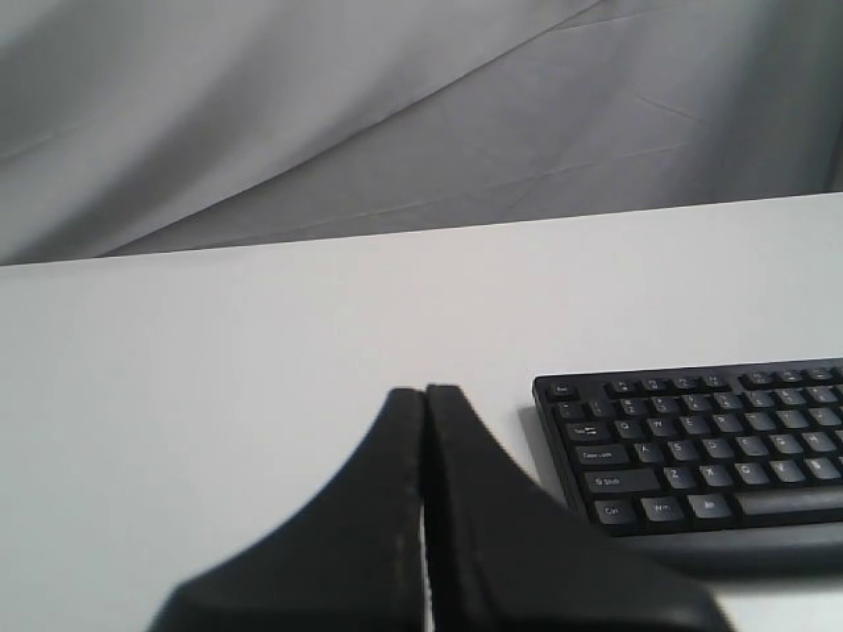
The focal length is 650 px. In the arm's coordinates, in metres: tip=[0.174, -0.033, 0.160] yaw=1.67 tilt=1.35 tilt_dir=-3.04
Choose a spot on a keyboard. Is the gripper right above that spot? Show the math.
Keyboard: at (709, 466)
Spot straight below the gripper: below the image
Error right in the image ~ 0.143 m
Error up in the image ~ 0.149 m
Image right, in the arm's axes = (cos(yaw), sin(yaw)) = (cos(1.67), sin(1.67)) = (-0.099, 0.995)
Image up, in the arm's axes = (-sin(yaw), cos(yaw)) = (-0.995, -0.099)
Move = error right * image right + error up * image up = 0.143 * (-0.099, 0.995) + 0.149 * (-0.995, -0.099) = (-0.162, 0.128) m
Goal = tip + move = (0.174, -0.033) + (-0.162, 0.128) = (0.012, 0.095) m
Length of the move = sqrt((-0.162)**2 + 0.128**2) = 0.206 m
Lined up (within 0.02 m)? 0.206 >= 0.02, so no
